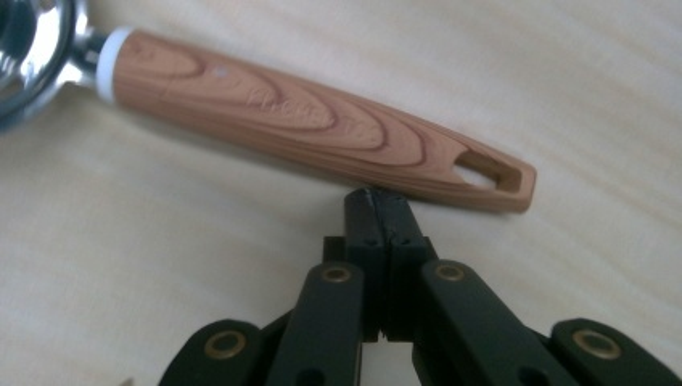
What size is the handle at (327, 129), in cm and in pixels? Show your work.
Actual size ≈ 14.8 cm
Opposite edges: (99, 59), (531, 192)
Size in the image = √((531 - 99)² + (192 - 59)²) = 452 px
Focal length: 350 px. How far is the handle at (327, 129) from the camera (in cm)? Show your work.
Depth = focal length · actual size / size in the image = 350 · 14.8 / 452 = 11.5 cm
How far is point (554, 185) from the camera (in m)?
0.13
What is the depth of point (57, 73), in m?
0.11
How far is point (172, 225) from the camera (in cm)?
11.7
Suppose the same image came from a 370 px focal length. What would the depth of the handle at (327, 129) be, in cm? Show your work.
Depth = focal length · actual size / size in the image = 370 · 14.8 / 452 = 12.1 cm
